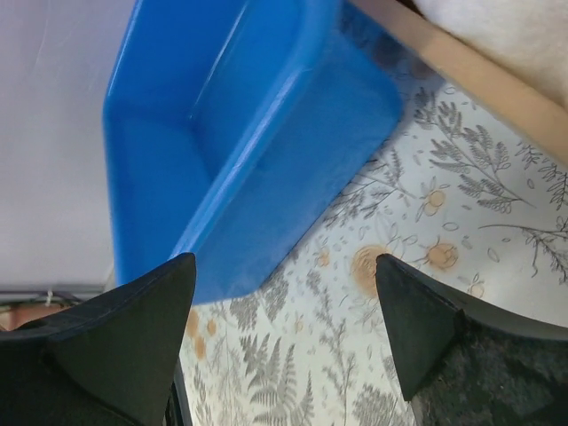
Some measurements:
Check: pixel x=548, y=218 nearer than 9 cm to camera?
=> no
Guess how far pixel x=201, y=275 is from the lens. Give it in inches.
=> 10.7 in
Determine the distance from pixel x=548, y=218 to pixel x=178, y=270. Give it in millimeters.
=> 188 mm
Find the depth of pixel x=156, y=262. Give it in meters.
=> 0.360 m
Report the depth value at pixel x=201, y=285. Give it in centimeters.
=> 28.3 cm
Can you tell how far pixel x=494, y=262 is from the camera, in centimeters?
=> 19.9 cm
